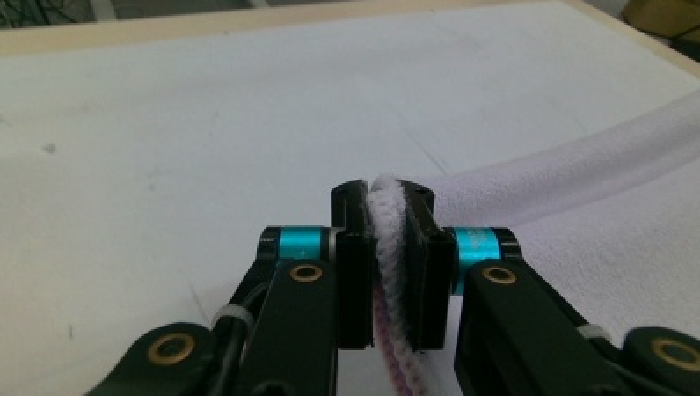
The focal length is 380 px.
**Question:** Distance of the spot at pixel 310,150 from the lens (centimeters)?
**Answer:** ~21.4 centimeters.

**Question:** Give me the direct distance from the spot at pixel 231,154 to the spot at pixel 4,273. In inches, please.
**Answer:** ~4.2 inches.

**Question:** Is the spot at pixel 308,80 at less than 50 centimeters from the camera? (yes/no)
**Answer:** Yes.

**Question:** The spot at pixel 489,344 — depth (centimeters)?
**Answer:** ~6.2 centimeters.

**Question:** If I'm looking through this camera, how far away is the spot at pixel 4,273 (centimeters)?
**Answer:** ~14.1 centimeters.

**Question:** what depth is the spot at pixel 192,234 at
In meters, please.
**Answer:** ~0.166 meters.

